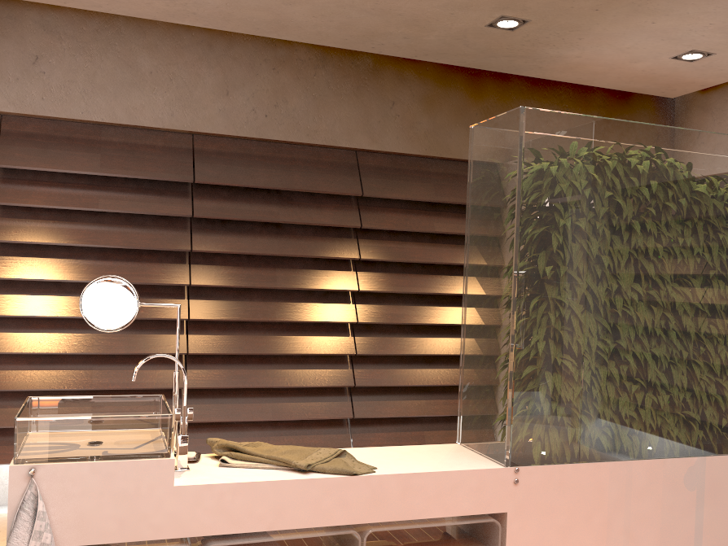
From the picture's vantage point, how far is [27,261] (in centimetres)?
373

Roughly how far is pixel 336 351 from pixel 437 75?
1.83 meters

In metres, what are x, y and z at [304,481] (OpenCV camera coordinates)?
(-0.18, 0.63, 2.16)

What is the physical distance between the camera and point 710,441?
2685mm

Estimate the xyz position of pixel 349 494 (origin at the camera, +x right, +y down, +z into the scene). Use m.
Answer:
(-0.04, 0.68, 2.21)

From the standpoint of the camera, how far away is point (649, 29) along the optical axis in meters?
3.59

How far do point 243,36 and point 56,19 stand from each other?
98 centimetres

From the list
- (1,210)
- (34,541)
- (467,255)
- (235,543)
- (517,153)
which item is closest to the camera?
(34,541)

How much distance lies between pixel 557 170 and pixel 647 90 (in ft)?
8.70

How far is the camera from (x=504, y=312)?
2437 mm

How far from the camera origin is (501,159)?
98.5 inches

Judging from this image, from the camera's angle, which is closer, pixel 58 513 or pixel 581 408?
pixel 58 513

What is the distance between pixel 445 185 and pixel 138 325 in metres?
2.02

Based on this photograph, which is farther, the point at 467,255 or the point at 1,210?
the point at 1,210

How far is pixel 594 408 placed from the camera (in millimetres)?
2509

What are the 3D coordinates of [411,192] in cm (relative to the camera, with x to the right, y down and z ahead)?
(29, -49, 442)

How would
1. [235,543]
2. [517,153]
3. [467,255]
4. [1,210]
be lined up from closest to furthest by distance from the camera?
[235,543] → [517,153] → [467,255] → [1,210]

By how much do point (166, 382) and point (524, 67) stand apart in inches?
108

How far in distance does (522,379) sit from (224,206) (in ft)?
7.30

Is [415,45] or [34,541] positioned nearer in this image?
[34,541]

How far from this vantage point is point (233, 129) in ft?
13.5

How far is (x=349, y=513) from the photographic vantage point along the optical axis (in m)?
2.21

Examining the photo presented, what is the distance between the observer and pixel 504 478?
2.39 meters
